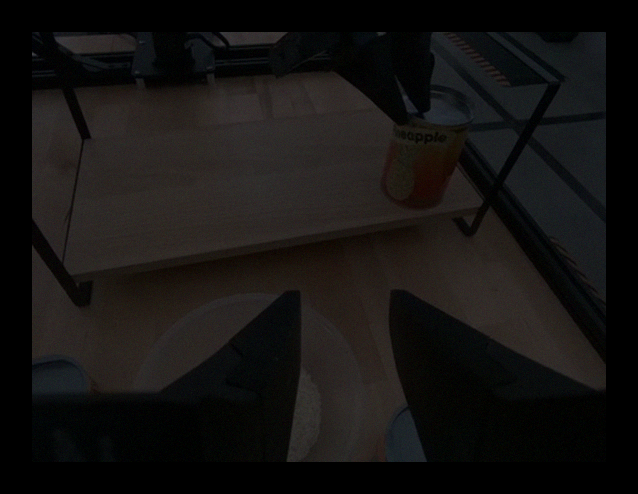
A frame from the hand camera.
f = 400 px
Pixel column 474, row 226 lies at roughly 43.9 cm from the camera.
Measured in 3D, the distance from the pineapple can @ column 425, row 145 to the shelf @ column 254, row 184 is 17.4 cm.
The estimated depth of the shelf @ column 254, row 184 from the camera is 41.2 cm.
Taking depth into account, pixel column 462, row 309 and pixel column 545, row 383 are 33.8 cm apart.
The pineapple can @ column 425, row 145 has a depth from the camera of 35.2 cm.
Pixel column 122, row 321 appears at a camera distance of 35.2 cm.
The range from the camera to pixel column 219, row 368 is 6.4 cm.
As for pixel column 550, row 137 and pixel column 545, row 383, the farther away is pixel column 550, row 137.
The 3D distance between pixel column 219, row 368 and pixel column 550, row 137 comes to 257.6 cm.
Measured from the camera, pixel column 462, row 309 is 38.0 cm away.
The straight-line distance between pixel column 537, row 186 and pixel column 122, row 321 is 200.5 cm.
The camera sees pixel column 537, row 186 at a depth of 190.2 cm.
